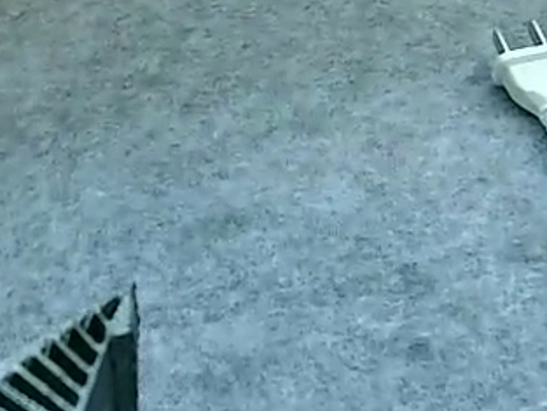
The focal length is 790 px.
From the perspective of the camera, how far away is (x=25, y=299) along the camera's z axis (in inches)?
9.88

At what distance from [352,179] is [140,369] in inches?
3.65

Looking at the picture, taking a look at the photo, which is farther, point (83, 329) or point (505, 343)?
point (505, 343)

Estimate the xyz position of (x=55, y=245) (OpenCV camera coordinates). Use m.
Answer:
(-0.074, 0.014, 0.263)

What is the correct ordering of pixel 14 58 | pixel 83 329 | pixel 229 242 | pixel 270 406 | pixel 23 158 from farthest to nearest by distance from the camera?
pixel 14 58
pixel 23 158
pixel 229 242
pixel 270 406
pixel 83 329

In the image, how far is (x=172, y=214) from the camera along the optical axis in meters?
0.265

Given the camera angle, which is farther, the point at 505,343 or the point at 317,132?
the point at 317,132

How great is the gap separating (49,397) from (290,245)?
154 millimetres

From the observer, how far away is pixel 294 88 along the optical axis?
0.966 ft

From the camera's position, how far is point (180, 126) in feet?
0.952

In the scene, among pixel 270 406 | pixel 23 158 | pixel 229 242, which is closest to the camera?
pixel 270 406

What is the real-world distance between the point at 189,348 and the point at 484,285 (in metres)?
0.087

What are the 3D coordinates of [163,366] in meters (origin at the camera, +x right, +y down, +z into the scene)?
(-0.032, 0.047, 0.231)

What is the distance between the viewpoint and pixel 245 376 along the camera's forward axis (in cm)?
22.6

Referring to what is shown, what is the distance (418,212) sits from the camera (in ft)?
0.833

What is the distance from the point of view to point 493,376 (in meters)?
0.219

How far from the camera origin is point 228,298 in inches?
9.53

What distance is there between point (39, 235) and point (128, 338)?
156 mm

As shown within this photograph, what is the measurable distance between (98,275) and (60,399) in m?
0.153

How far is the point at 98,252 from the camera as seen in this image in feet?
0.849

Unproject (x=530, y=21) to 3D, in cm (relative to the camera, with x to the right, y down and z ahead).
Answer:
(9.0, -6.5, 29.3)

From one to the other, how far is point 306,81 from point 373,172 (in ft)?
0.165
